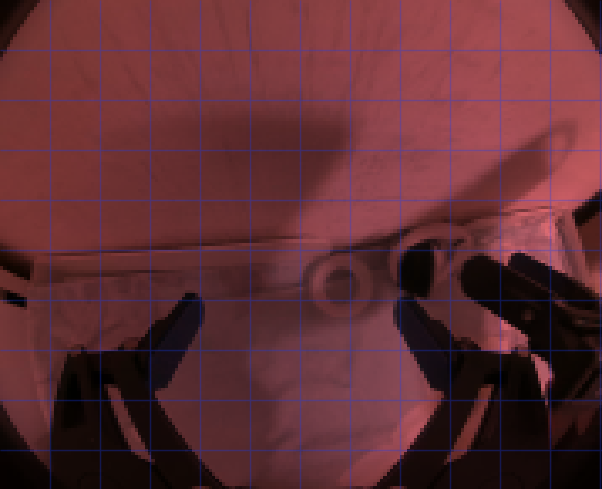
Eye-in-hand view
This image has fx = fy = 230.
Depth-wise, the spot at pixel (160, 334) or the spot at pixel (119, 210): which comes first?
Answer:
spot at pixel (160, 334)
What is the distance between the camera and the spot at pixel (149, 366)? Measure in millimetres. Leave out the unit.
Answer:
62
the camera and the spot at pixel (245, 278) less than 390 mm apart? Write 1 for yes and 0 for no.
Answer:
1
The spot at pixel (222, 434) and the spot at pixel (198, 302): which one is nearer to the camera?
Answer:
spot at pixel (198, 302)
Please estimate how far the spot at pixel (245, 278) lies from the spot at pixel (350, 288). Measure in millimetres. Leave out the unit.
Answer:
109
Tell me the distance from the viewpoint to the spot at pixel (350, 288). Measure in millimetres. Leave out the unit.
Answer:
231
